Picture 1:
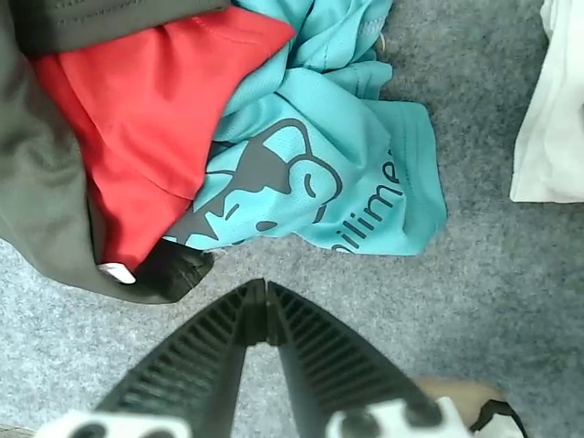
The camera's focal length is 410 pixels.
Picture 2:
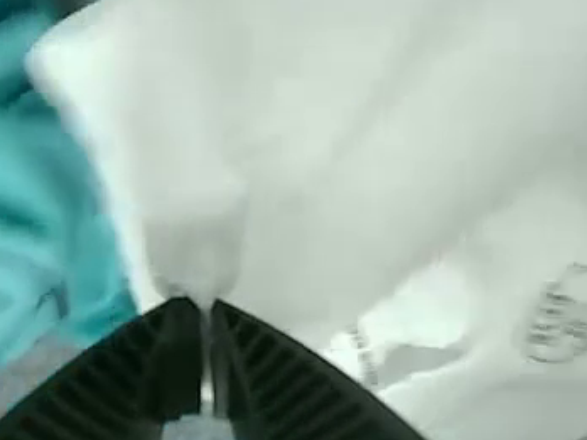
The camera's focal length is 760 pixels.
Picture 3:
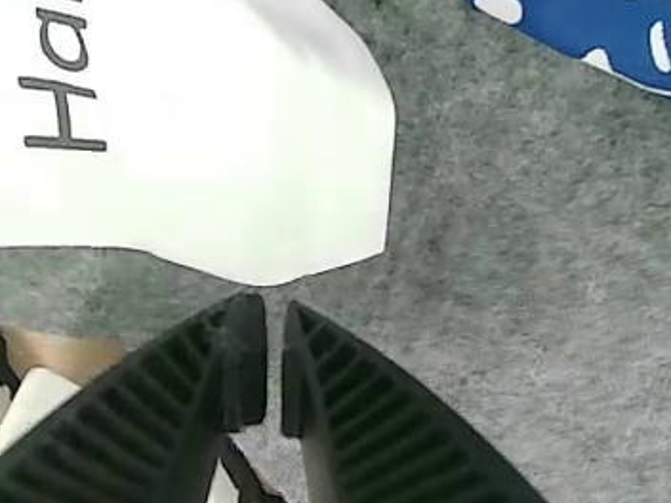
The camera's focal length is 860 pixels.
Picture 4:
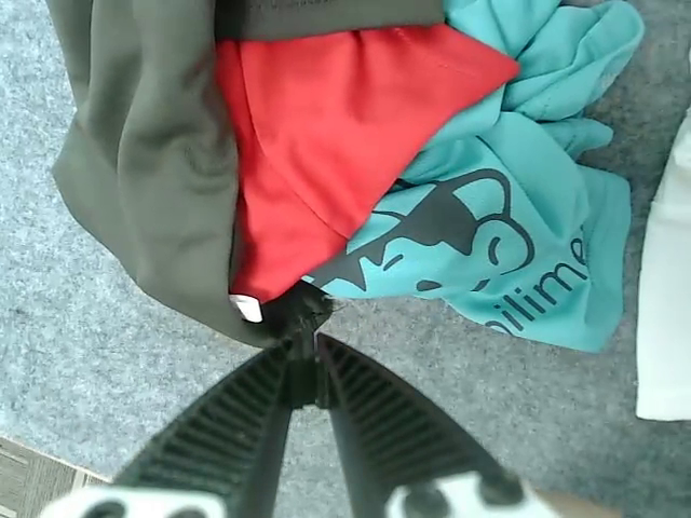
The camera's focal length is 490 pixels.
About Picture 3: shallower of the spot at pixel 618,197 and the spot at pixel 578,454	The spot at pixel 618,197.
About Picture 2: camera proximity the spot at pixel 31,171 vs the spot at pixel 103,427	The spot at pixel 103,427.
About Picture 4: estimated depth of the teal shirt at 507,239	181 mm.
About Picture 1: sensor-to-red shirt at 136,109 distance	179 mm.
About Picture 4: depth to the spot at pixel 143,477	82 mm.
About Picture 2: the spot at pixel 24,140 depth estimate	164 mm.
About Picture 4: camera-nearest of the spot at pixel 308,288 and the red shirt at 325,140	The red shirt at 325,140.
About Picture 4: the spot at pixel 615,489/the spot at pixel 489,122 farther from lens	The spot at pixel 615,489.
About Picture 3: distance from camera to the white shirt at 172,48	179 mm.
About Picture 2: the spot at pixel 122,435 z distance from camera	98 mm.
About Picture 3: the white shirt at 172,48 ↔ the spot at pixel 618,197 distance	111 mm.
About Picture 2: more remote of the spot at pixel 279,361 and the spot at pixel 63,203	The spot at pixel 63,203.
